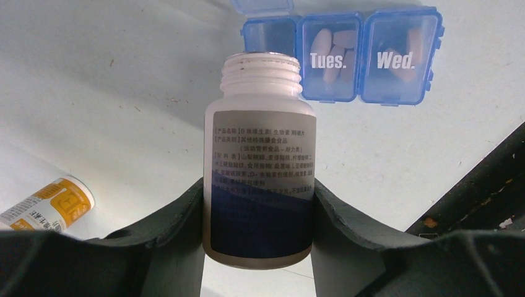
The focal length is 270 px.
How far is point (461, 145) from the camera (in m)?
0.143
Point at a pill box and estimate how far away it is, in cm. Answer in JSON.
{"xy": [365, 55], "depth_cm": 11.7}
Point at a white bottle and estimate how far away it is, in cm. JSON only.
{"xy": [259, 122], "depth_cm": 9.8}
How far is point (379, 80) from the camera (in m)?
0.121
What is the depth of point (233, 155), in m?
0.101
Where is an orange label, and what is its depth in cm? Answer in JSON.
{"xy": [70, 202], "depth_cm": 28.6}
